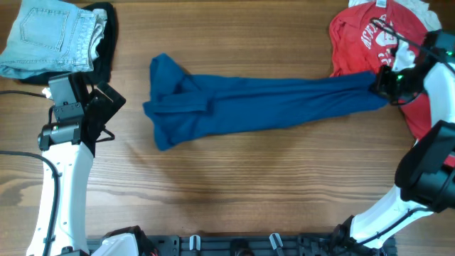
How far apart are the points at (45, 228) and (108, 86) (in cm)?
37.1
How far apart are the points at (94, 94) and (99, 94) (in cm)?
0.9
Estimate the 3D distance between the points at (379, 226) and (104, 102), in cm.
60.6
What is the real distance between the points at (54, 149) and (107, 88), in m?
0.248
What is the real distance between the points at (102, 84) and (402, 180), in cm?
61.4
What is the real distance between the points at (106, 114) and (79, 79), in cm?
12.9
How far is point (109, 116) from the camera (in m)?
0.709
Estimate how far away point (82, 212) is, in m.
0.475
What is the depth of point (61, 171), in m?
0.475
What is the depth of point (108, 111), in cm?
70.5
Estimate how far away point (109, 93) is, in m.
0.716
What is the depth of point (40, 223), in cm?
43.0
